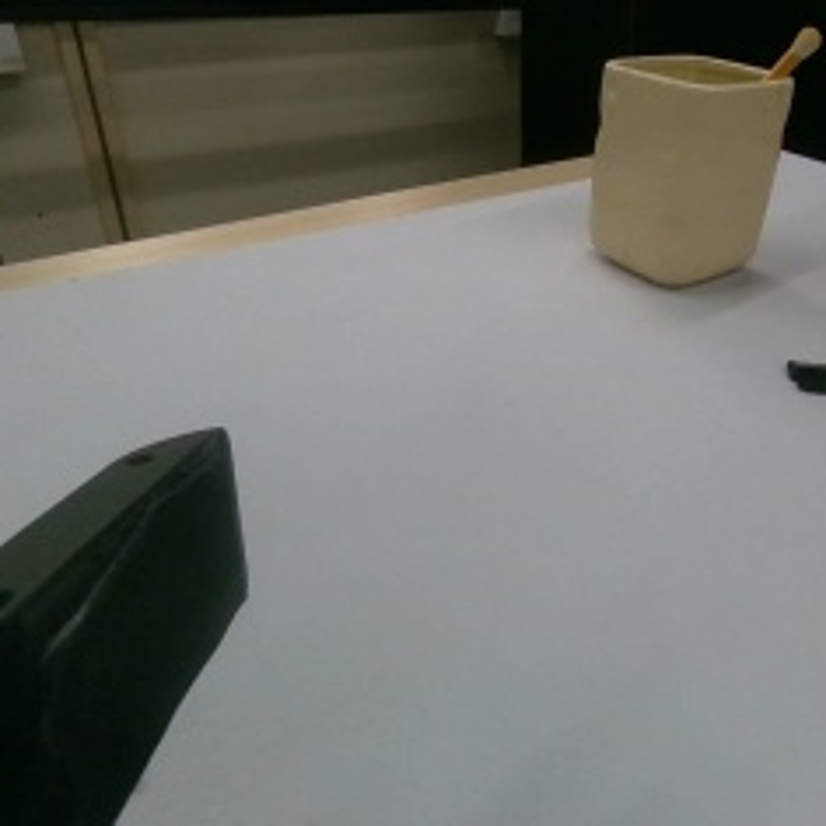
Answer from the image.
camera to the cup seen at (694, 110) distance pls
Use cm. 37.5 cm.
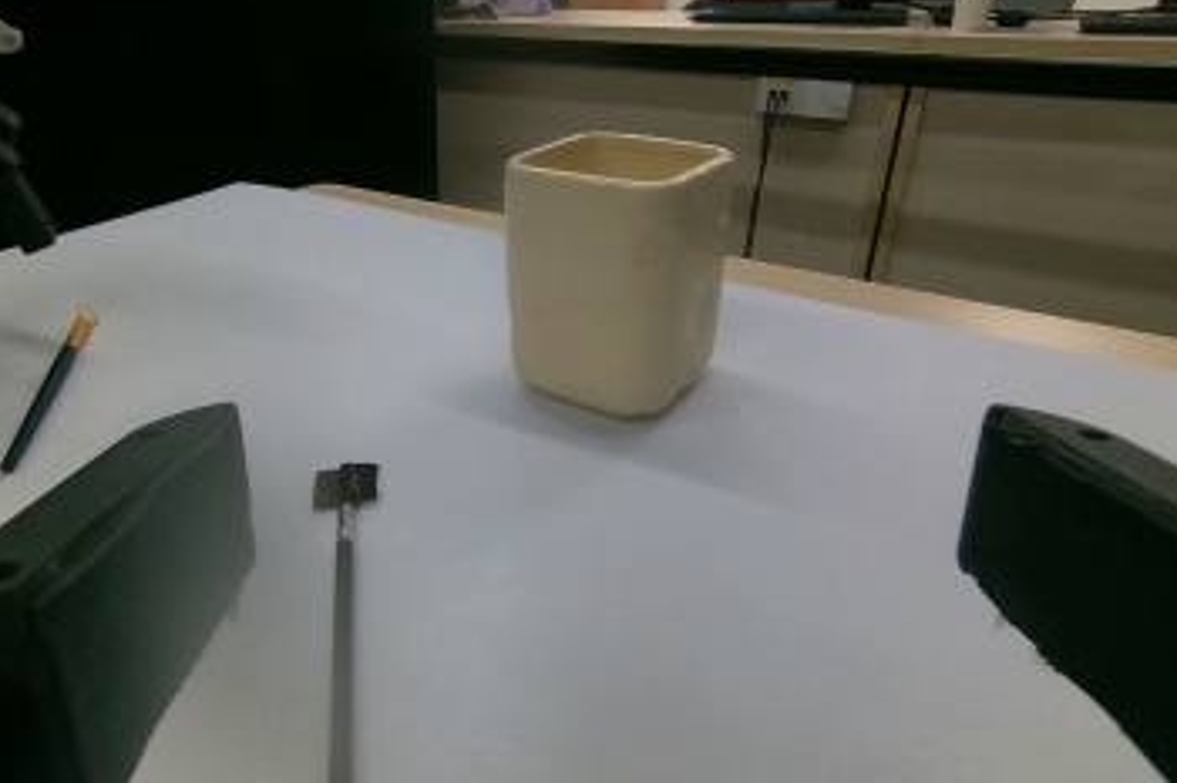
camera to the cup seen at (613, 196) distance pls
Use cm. 28.1 cm.
